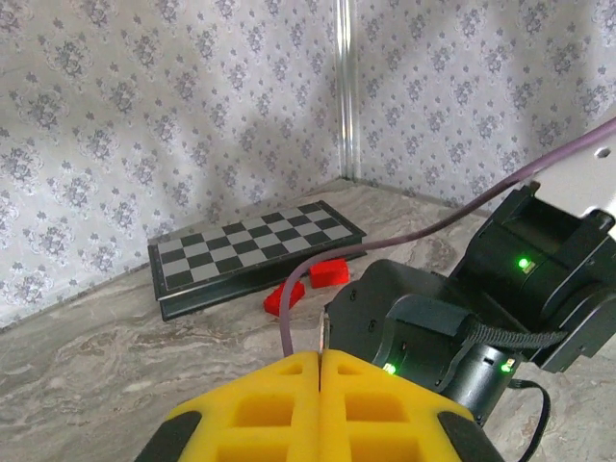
Question: How much further away from here is the metal post located at x=346, y=86 than the point at x=331, y=393?
Answer: 35.1in

Question: In this photo, does the chessboard located at x=255, y=246 lie less than 54in from the point the shot was taken from?
Answer: Yes

Question: Estimate how far the marble table located at x=96, y=347 lies from the point at x=334, y=100 in the physical scene.
Answer: 30.2in

Question: How far is the point at x=334, y=100 beyond the point at x=81, y=251 as seen from the camera?
Answer: 13.1in

Question: How far does the marble table located at x=96, y=347 lie from the point of view of this shot?
Answer: 20.6in

Question: How much more depth does the point at x=512, y=134 have than the point at x=241, y=252?
Answer: 4.3in

